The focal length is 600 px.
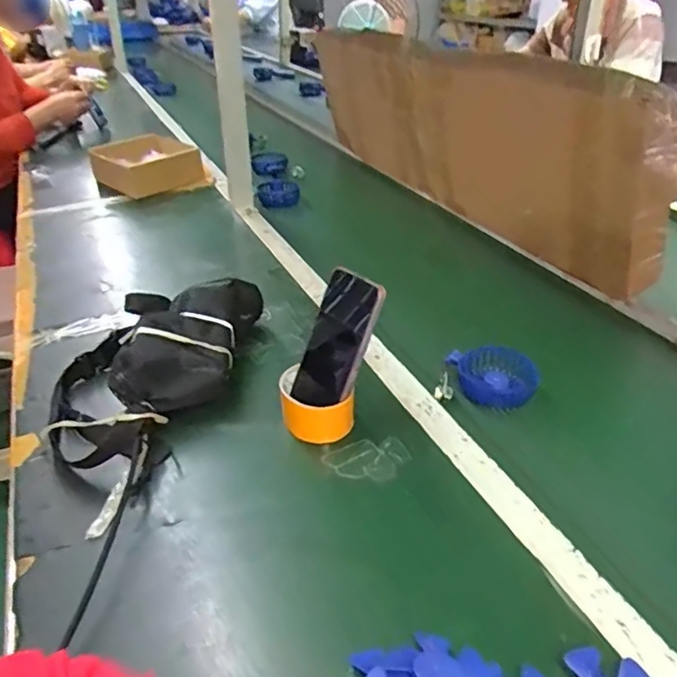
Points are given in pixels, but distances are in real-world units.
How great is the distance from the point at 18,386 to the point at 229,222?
1.937 ft

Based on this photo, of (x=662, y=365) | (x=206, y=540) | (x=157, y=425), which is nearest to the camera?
(x=206, y=540)

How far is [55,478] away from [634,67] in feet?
6.017

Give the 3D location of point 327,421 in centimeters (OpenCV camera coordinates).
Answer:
(-1.1, 8.4, 60.6)

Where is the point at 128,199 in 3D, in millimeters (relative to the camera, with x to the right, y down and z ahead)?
(-437, -290, 1246)

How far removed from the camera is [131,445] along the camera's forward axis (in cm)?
57.1

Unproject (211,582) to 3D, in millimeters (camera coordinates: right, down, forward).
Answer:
(-105, 202, 494)

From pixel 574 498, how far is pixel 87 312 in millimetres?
735

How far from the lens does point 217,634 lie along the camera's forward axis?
0.450 meters

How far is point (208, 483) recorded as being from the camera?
583 mm

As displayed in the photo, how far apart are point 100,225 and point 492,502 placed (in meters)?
0.887

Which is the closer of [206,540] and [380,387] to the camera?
[206,540]

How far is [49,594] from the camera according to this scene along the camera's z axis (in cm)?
50.3

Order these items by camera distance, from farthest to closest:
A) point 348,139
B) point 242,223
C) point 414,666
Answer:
point 348,139 > point 242,223 > point 414,666

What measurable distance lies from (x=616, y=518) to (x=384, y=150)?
1.053m

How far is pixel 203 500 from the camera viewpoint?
0.562 m

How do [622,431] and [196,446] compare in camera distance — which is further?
[622,431]

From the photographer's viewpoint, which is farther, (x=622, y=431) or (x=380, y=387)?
(x=622, y=431)

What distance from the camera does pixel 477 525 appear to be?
52.7 cm

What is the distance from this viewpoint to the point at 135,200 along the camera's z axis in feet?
4.036

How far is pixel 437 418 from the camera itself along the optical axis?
0.640m

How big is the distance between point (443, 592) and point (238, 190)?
0.831 meters

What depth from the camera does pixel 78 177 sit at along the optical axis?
130.4 cm
